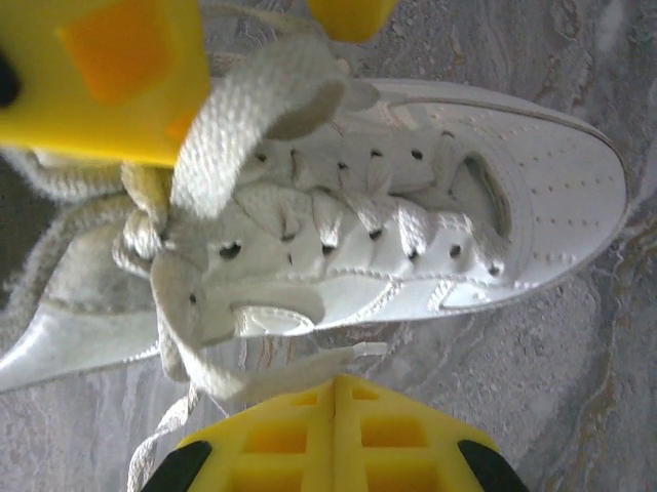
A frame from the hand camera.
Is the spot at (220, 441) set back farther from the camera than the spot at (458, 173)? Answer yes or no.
no

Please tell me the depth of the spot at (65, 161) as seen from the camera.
6.4 centimetres

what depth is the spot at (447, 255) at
10.9 centimetres

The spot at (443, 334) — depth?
18.4 centimetres

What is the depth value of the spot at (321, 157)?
10.3 centimetres

